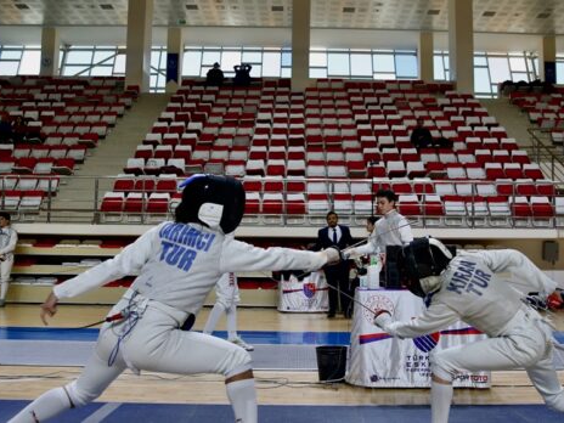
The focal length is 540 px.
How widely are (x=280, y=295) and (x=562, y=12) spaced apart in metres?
19.1

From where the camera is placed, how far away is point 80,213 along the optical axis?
12302mm

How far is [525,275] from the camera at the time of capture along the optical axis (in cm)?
295

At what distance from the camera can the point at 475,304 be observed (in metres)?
2.84

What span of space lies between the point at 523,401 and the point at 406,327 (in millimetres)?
1817

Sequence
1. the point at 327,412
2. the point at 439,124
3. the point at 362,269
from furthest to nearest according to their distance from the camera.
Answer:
1. the point at 439,124
2. the point at 362,269
3. the point at 327,412

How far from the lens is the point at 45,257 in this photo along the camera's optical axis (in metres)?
11.9

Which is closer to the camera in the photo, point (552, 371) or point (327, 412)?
point (552, 371)

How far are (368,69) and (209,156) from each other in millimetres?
16230

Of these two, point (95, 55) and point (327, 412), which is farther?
point (95, 55)

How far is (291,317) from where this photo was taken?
9246 mm

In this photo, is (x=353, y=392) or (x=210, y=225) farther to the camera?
(x=353, y=392)

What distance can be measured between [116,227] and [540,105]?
1496 centimetres

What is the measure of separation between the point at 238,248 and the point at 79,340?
4.77 metres

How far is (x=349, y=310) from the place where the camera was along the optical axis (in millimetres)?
9190

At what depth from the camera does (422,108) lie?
17478mm

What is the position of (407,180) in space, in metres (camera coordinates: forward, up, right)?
(10.89, 0.64, 2.60)

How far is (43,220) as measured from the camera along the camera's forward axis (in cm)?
1180

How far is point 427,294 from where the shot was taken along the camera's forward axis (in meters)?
2.96

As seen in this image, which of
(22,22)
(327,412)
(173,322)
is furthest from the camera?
(22,22)

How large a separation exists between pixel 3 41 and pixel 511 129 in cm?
2490

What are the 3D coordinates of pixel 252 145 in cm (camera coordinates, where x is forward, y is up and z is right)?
(1447, 178, -78)

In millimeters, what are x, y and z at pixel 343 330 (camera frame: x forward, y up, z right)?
(7826, -1741, 907)
